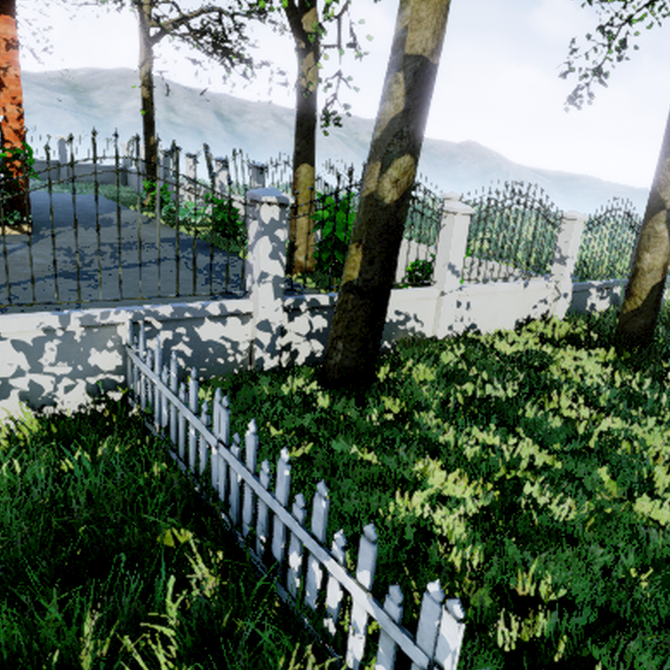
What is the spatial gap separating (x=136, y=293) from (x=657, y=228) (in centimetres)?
971

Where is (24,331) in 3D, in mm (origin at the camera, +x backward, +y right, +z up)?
(-5740, -3009, 28)

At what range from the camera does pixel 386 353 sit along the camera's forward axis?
804cm

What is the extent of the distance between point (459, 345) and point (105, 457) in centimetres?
580

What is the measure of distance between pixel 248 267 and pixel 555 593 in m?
4.99

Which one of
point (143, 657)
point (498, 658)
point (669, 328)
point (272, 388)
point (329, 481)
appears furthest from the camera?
point (669, 328)

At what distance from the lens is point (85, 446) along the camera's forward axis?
18.6 ft

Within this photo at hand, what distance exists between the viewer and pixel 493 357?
329 inches

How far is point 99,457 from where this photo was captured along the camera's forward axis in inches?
208

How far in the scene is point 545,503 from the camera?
4.51 meters

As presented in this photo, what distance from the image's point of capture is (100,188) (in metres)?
31.8

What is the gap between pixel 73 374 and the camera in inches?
241

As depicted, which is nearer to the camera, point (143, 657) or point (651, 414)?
point (143, 657)

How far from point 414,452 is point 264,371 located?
2496mm

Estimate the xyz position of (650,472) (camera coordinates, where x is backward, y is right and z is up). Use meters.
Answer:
(-5.74, 3.48, -1.52)

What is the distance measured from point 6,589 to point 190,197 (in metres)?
24.0

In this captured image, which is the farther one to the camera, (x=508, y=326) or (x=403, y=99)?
(x=508, y=326)

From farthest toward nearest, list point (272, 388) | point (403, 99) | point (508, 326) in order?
point (508, 326) > point (272, 388) > point (403, 99)

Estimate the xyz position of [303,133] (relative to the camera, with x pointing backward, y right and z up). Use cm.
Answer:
(-1413, -71, 508)

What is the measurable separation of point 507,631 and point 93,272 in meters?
12.1

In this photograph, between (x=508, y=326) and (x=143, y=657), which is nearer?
(x=143, y=657)

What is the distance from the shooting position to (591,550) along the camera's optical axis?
13.4 ft

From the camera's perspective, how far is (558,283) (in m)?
10.7
